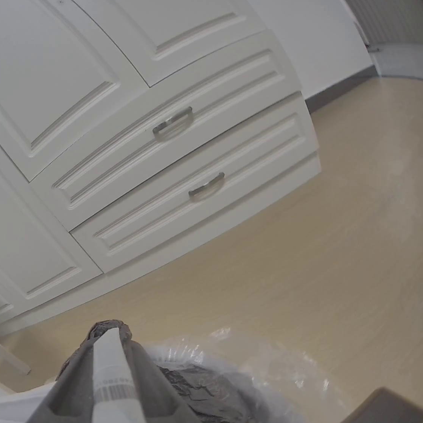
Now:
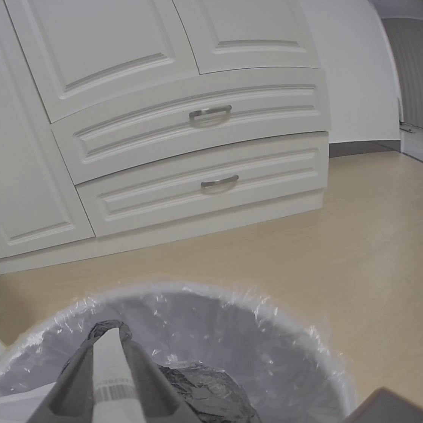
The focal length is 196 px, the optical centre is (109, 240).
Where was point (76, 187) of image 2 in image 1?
[70, 233]
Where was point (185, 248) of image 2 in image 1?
[193, 260]
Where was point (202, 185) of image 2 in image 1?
[190, 194]
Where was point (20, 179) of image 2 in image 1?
[19, 238]
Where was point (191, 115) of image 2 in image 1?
[155, 130]
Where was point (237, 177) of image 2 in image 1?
[223, 174]
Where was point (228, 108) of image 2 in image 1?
[189, 110]
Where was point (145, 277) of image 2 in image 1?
[160, 301]
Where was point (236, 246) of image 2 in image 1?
[244, 244]
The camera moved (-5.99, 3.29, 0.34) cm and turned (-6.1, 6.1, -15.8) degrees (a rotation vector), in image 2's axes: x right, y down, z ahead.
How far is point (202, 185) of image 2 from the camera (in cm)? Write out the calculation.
Same point in image 1: (190, 194)
Lens distortion: too large to triangulate
Depth by eye: about 49.6 cm
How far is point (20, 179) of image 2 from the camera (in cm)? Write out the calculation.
Same point in image 1: (19, 238)
Lens distortion: too large to triangulate
Depth by eye: about 56.3 cm
